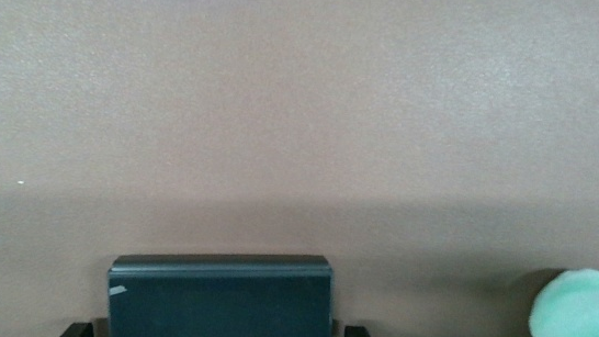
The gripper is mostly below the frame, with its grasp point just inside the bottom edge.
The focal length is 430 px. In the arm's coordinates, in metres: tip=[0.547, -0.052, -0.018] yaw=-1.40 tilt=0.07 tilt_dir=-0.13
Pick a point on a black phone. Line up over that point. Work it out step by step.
Black phone: at (217, 323)
Going straight down, the gripper lands at: (222, 336)
Gap right in the picture ~ 0.000 m
Gap up in the picture ~ 0.015 m
Picture right, in the arm's axes = (cos(yaw), sin(yaw)) = (cos(-1.40), sin(-1.40)) = (0.170, -0.985)
Picture up, in the arm's axes = (-sin(yaw), cos(yaw)) = (0.985, 0.170)
Move = gap right * picture right + gap up * picture up = 0.000 * (0.170, -0.985) + 0.015 * (0.985, 0.170) = (0.015, 0.003) m
Target = tip + move = (0.547, -0.052) + (0.015, 0.003) = (0.562, -0.049) m
Distance to move = sqrt(0.015**2 + 0.003**2) = 0.015 m
Lined up before the move (within 0.02 m)? 0.015 < 0.02, so yes
